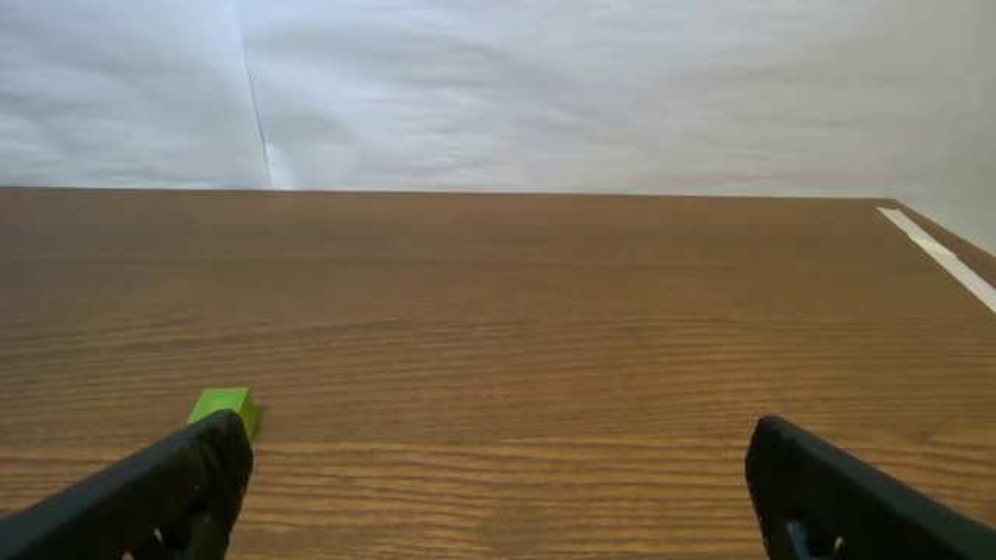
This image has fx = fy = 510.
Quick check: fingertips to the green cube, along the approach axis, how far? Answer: 15.9 cm
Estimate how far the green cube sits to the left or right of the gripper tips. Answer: Left: 16.9 cm
